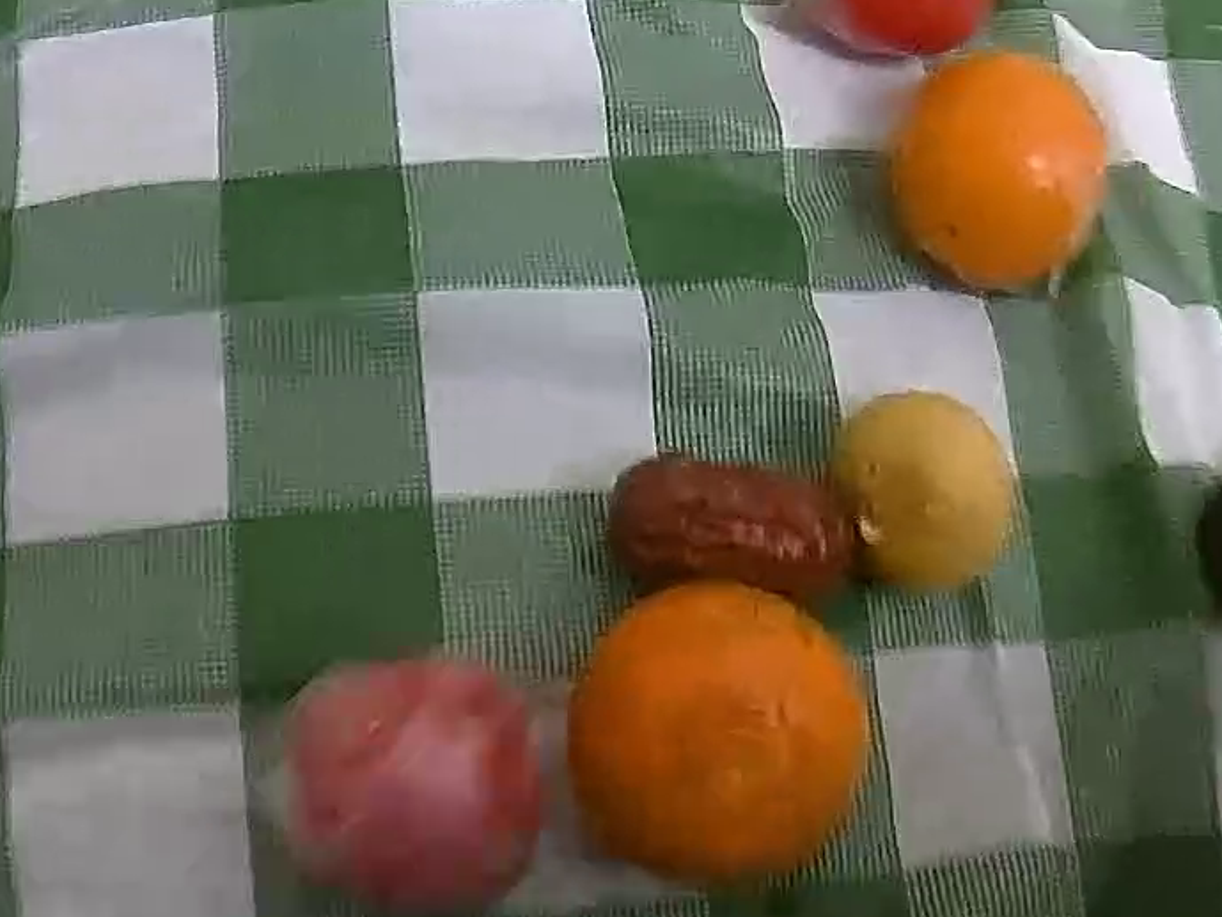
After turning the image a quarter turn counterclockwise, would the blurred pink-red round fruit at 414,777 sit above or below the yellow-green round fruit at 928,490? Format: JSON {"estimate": "below"}
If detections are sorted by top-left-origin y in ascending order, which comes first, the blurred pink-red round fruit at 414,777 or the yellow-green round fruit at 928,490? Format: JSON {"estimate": "the yellow-green round fruit"}
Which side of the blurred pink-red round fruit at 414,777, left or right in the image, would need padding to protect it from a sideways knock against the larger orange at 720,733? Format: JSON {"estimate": "right"}
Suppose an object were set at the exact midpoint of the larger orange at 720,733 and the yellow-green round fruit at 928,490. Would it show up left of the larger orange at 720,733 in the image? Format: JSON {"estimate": "no"}
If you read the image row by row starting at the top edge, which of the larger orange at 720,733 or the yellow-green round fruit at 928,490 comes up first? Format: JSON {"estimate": "the yellow-green round fruit"}
